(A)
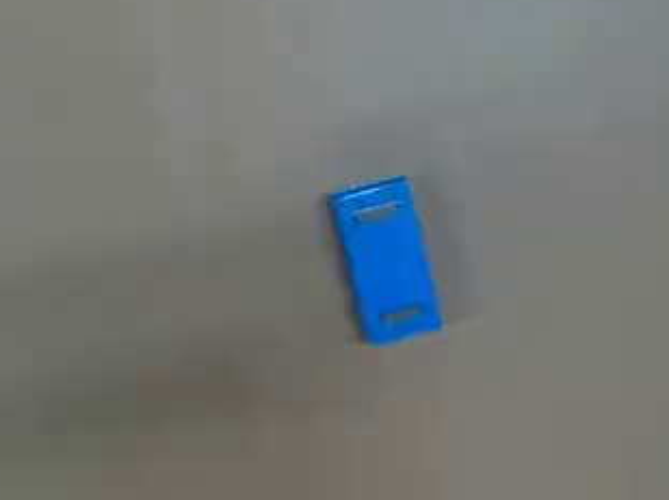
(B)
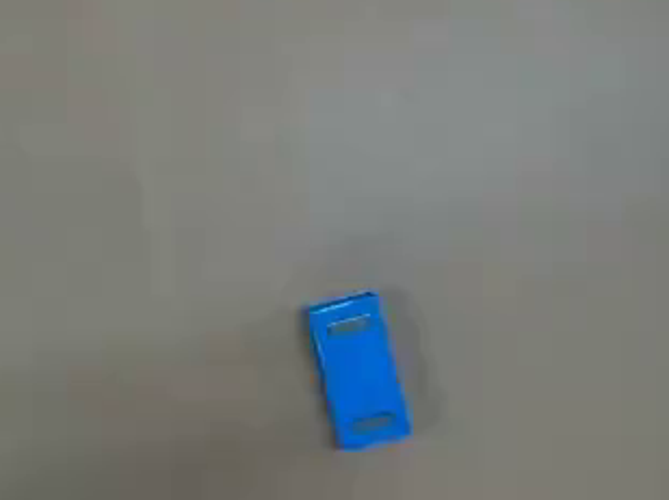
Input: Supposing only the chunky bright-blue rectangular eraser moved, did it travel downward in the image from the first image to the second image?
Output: Yes
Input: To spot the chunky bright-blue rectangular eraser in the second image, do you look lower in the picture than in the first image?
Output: Yes
